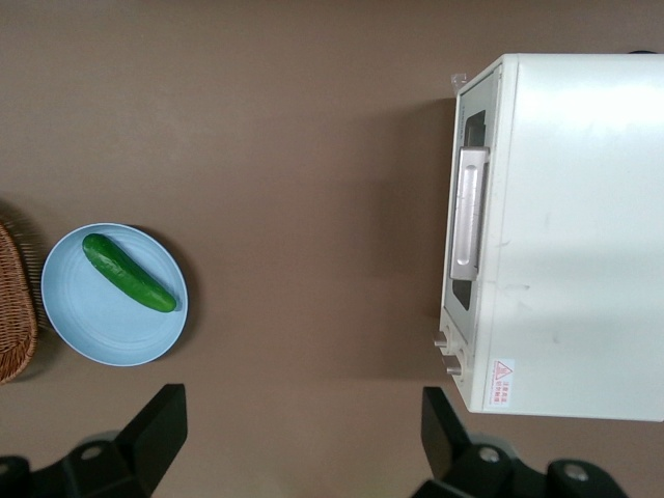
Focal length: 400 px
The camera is 59.2cm above the table.
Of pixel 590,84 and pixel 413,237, pixel 590,84 is higher.
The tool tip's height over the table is 45.0cm.
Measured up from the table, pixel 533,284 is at 20.9cm.
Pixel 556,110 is 21.0cm above the table.
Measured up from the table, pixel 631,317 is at 21.0cm.
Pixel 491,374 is 20.8cm above the table.
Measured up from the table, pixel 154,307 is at 3.2cm.
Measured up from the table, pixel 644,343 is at 21.0cm.
